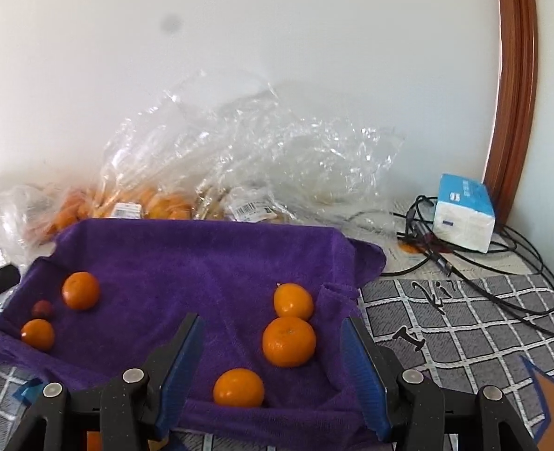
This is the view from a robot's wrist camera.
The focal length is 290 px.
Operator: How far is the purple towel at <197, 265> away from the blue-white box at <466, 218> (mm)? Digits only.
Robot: 339
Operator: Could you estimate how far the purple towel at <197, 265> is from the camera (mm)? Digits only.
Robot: 299
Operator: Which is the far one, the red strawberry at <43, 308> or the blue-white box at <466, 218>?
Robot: blue-white box
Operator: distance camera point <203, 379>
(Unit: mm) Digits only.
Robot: 186
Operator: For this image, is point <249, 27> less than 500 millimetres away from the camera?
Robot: yep
